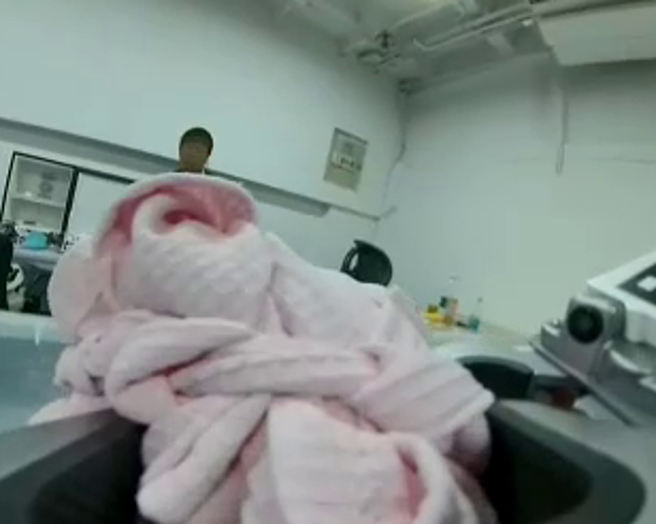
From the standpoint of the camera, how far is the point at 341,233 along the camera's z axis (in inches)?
130.28

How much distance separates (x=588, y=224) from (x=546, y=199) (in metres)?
0.377

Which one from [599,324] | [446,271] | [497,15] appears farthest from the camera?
[446,271]

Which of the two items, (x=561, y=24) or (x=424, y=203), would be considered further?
(x=424, y=203)

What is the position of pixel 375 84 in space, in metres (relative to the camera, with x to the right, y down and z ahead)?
(0.517, -1.883, 3.101)

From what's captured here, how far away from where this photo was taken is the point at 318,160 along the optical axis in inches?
116.29

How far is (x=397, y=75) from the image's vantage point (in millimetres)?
3160

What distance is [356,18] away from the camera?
7.732 feet

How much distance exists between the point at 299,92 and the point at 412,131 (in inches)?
52.60

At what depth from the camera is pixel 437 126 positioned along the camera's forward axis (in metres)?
3.020

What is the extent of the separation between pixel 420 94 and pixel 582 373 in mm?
3762

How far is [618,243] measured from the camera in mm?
1728

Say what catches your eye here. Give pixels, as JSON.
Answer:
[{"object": "cloth", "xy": [290, 493]}]

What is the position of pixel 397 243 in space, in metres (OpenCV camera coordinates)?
(0.716, -0.185, 3.270)

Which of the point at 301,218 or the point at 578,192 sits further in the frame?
the point at 301,218

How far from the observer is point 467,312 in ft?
8.485

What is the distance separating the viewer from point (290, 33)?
2.500 meters

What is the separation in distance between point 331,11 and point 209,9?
1.007 m
